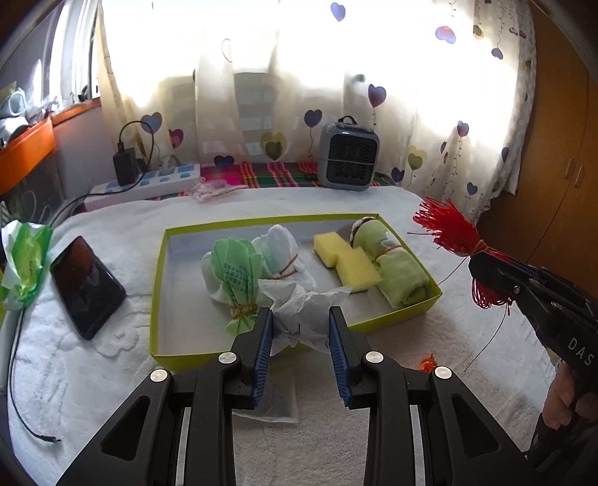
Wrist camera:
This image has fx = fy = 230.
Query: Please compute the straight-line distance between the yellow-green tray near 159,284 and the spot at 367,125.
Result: 578 mm
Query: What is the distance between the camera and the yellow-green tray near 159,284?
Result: 183 mm
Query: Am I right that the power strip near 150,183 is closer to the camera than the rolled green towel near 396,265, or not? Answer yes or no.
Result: no
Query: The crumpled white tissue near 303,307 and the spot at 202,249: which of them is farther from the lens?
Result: the spot at 202,249
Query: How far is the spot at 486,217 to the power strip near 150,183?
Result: 1146 mm
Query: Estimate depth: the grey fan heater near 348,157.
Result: 402 mm
